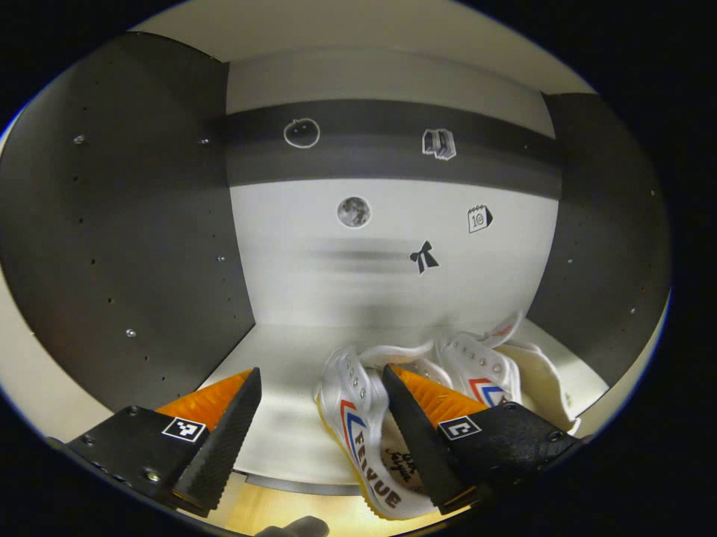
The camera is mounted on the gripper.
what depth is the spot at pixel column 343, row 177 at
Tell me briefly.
The spot at pixel column 343, row 177 sits about 25.8 centimetres away.

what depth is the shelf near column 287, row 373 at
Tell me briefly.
The shelf near column 287, row 373 sits about 22.7 centimetres away.

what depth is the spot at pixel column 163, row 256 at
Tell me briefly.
The spot at pixel column 163, row 256 sits about 14.7 centimetres away.

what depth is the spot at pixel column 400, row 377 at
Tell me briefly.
The spot at pixel column 400, row 377 sits about 13.1 centimetres away.

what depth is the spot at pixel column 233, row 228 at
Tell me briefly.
The spot at pixel column 233, row 228 sits about 27.5 centimetres away.

